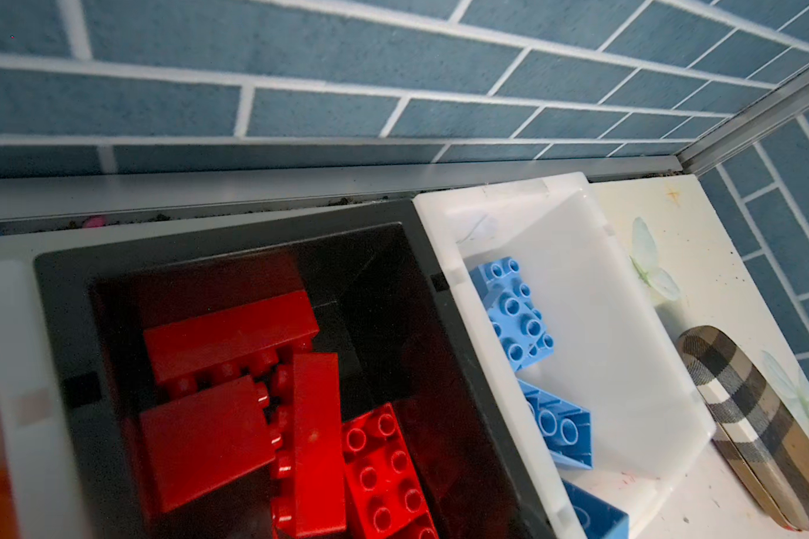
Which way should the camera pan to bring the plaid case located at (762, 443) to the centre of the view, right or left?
right
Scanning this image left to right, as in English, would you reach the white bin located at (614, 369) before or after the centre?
after
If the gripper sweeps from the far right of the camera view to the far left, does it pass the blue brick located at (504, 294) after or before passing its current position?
before
